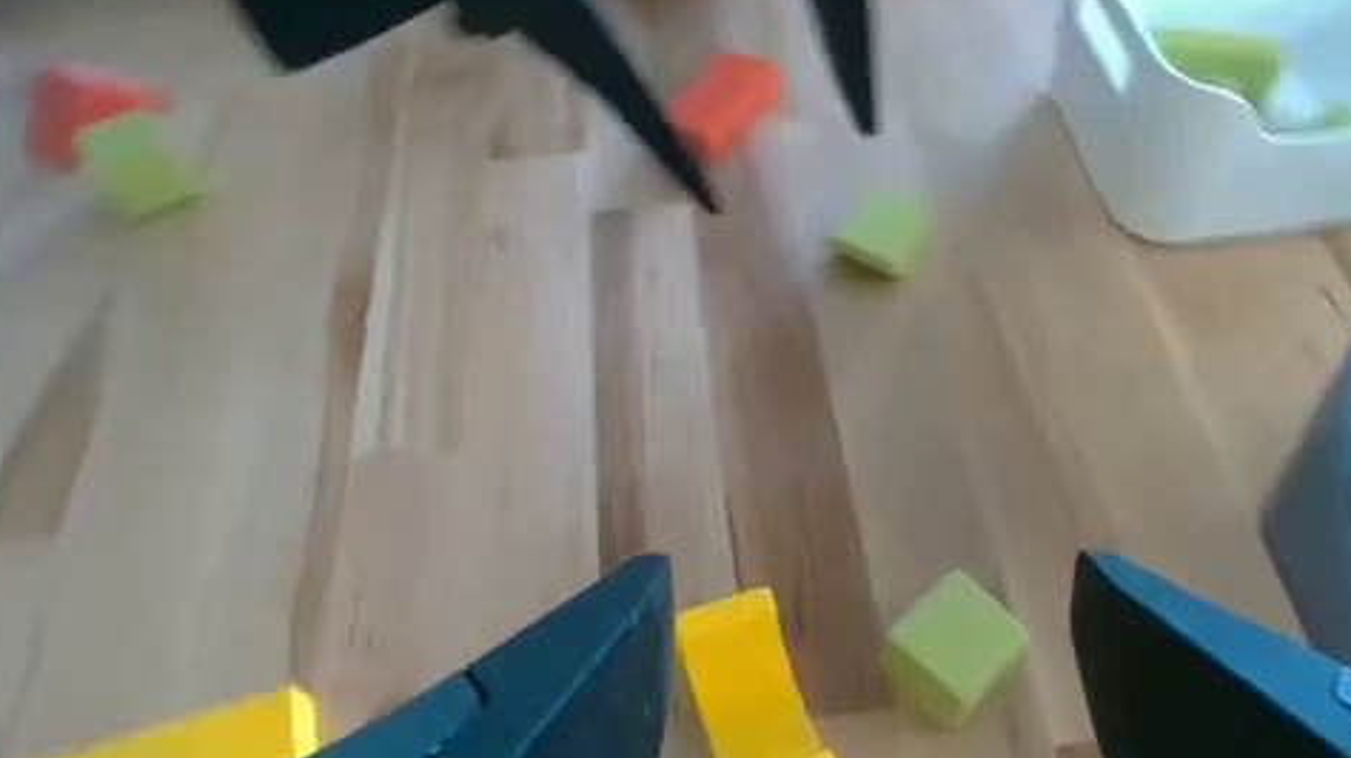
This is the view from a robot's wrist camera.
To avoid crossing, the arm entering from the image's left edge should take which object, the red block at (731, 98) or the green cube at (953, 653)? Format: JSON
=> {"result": "the red block"}
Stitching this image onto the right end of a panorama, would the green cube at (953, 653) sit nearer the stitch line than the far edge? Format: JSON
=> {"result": "no"}
